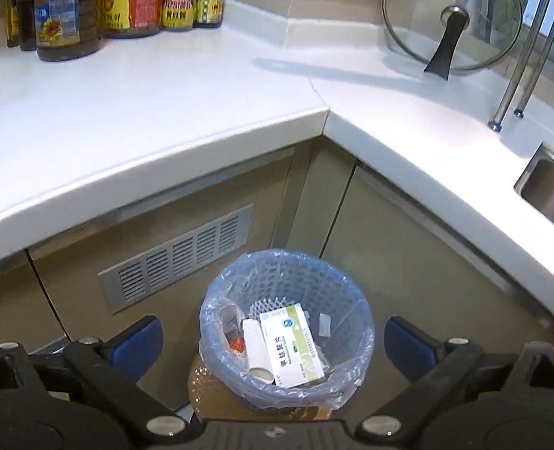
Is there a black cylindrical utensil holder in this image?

No.

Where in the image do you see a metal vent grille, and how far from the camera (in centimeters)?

x=175, y=259, 45 cm

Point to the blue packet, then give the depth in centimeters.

Not in the image.

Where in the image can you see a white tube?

x=257, y=346

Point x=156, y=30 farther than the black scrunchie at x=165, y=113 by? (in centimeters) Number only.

Not in the image.

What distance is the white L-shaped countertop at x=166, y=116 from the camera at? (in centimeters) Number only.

36

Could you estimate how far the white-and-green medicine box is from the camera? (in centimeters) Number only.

54

